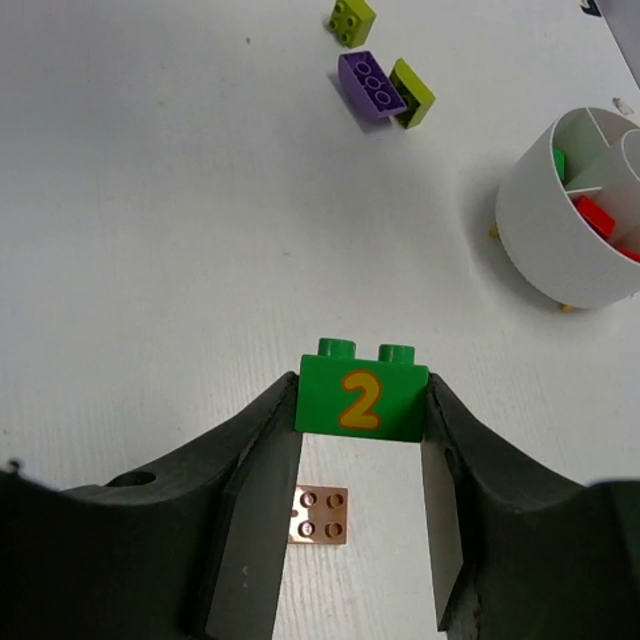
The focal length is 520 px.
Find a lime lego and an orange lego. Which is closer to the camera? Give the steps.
Lime lego: at (411, 91), depth ≈ 43.5 cm
Orange lego: at (320, 512), depth ≈ 30.3 cm
Compare the depths: 30.3 < 43.5
Answer: orange lego
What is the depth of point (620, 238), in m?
0.404
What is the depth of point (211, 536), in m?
0.072
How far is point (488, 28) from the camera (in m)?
0.569
